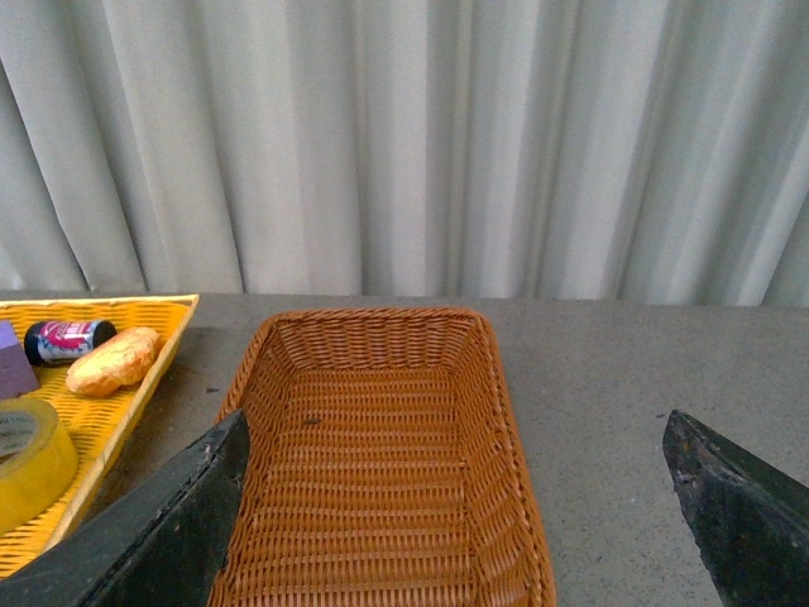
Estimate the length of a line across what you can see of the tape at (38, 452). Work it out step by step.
True span ≈ 9.7 cm
Edge pixels: (39, 400), (39, 514)
Apparent span = 514 - 400 = 114 px
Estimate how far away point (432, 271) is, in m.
0.709
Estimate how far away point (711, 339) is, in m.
0.620
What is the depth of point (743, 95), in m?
0.560
